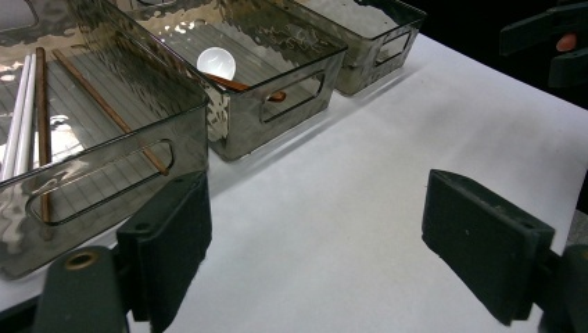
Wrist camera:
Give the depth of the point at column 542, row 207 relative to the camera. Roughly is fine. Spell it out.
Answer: three hundred five millimetres
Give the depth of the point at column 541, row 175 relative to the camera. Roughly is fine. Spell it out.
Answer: three hundred thirty-eight millimetres
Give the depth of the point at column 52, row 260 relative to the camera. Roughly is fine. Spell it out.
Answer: one hundred ninety-two millimetres
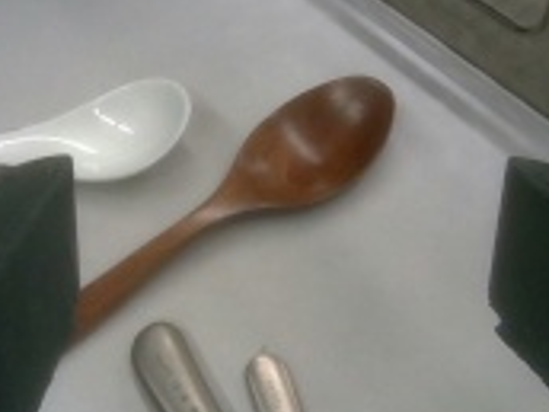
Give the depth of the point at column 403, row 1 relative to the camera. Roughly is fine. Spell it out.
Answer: two hundred ninety millimetres
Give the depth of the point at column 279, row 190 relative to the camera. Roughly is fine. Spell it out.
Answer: two hundred thirty-nine millimetres
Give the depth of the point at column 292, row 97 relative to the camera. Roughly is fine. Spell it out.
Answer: two hundred seventy-eight millimetres
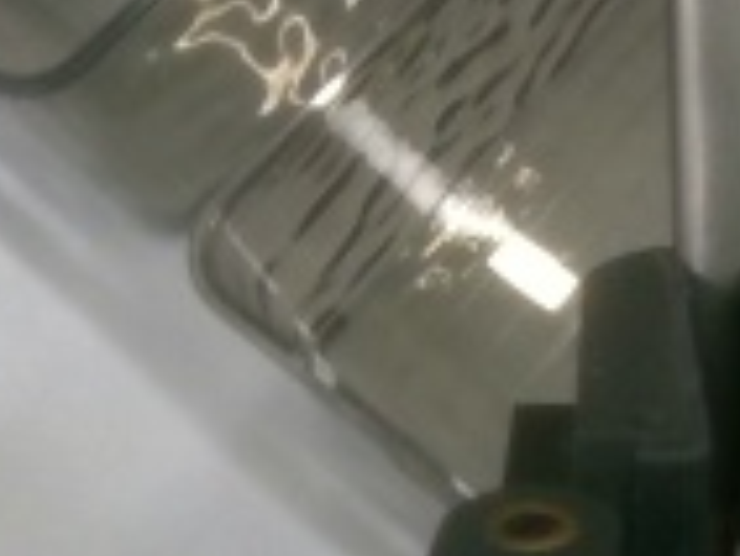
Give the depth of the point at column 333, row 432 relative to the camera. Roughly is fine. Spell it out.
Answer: two hundred thirty-four millimetres
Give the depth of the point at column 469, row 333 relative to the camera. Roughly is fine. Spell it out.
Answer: two hundred thirty-four millimetres
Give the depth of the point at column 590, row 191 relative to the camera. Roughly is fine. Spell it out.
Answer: two hundred thirty-eight millimetres
